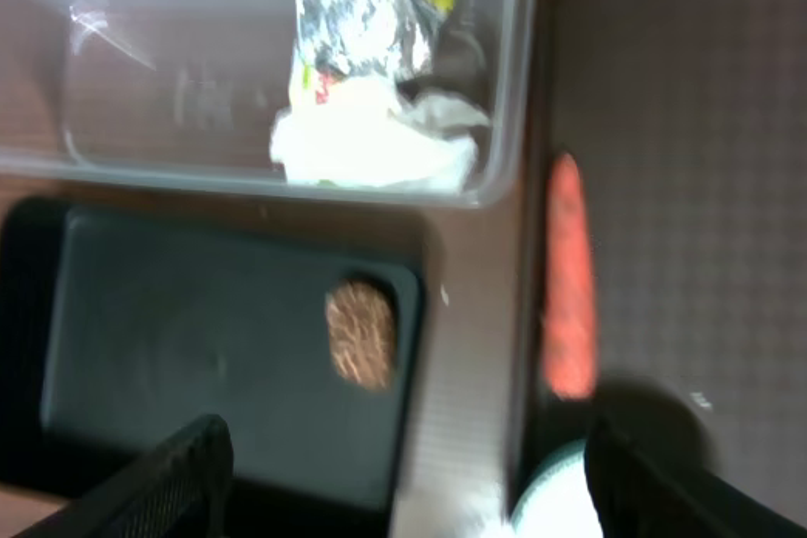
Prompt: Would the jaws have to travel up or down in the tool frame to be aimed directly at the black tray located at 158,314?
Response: Shift down.

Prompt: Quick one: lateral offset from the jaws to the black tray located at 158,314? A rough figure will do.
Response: My estimate is 17 centimeters left.

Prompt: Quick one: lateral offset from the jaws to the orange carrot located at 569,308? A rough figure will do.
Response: My estimate is 9 centimeters right.

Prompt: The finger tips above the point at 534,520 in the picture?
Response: Yes.

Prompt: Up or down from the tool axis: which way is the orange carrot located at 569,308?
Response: Move the gripper down.

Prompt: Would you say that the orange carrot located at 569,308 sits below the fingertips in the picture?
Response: No.

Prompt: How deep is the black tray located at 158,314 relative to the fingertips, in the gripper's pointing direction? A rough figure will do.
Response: That'd be 21 centimeters.

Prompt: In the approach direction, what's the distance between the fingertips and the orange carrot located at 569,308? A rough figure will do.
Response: Approx. 16 centimeters.

